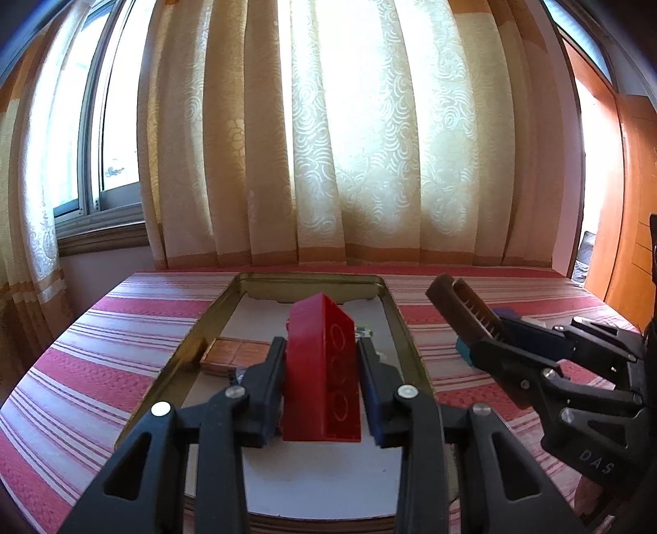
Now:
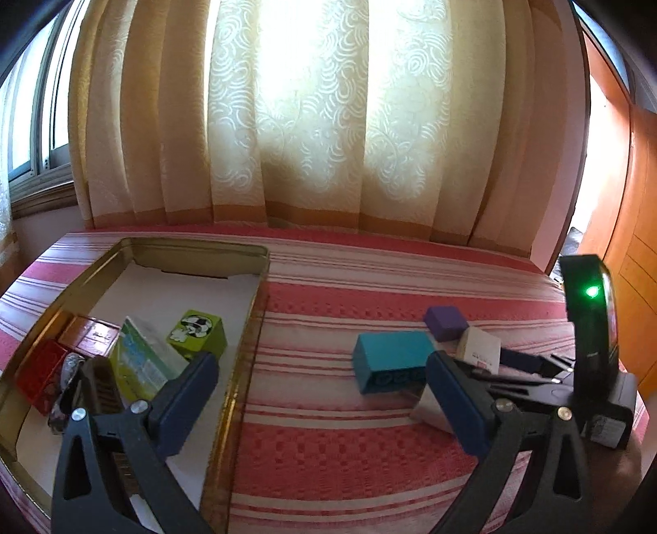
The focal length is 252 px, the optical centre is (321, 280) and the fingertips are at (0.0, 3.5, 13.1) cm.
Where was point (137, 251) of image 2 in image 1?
[252, 285]
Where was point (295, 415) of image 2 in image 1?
[437, 384]
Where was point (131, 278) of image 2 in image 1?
[248, 309]
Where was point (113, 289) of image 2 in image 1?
[235, 318]
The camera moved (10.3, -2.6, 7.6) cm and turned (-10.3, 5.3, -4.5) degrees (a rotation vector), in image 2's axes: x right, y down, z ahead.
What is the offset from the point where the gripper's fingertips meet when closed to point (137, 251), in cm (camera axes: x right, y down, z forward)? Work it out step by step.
Same point in image 1: (252, 285)
Lens distortion: too large to triangulate
Estimated depth: about 24.7 cm
Right of the camera: about -22.6 cm
Down from the camera: about -3.6 cm
From the fingertips = (right, down, depth) - fingertips = (-22.6, -3.6, 24.7) - (0.0, 3.5, 13.1) = (-22.6, -7.1, 11.6) cm
Is that point where the fingertips would close? no
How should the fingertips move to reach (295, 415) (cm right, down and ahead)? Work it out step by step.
Same point in image 1: (437, 384)
Lens distortion: too large to triangulate
Estimated depth: about 15.9 cm
Right of the camera: about -1.9 cm
Down from the camera: about 9.5 cm
From the fingertips = (right, down, depth) - fingertips = (-1.9, 9.5, 15.9) - (0.0, 3.5, 13.1) = (-1.9, 6.0, 2.8) cm
Is that point where the fingertips would close? no
